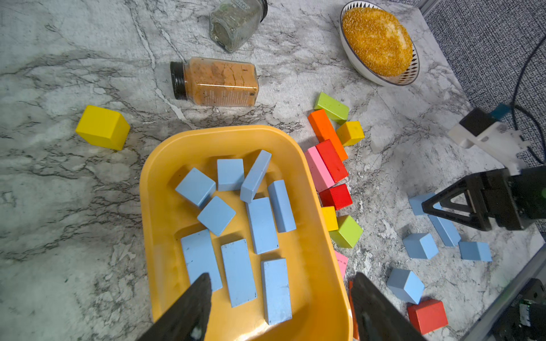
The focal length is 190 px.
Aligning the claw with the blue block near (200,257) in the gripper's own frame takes 8.2 cm to the left and 7.5 cm down.
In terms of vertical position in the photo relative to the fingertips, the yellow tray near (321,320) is further down.
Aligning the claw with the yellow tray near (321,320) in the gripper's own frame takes 4.8 cm to the right and 14.8 cm down.
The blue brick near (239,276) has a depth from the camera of 20.6 cm.
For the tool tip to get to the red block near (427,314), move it 21.4 cm to the right, 20.5 cm down and 9.7 cm forward.
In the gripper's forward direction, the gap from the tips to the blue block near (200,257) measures 7.9 cm.
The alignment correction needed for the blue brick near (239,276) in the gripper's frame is 4.2 cm to the left and 9.7 cm down.
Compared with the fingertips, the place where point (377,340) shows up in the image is lower.
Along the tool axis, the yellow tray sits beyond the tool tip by 6.0 cm.
